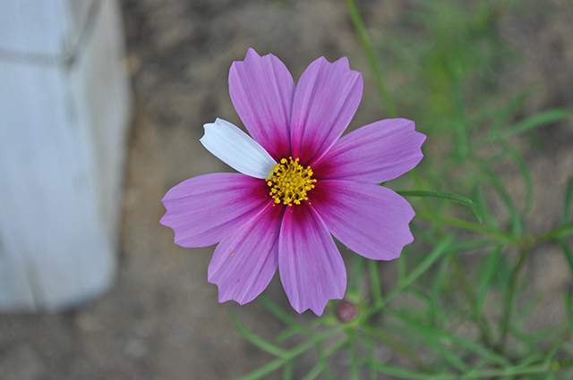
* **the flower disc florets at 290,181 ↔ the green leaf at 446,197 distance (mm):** 49
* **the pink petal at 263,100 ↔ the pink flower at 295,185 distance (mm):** 28
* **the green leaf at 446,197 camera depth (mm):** 210
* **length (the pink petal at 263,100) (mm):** 31
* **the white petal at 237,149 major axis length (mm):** 23
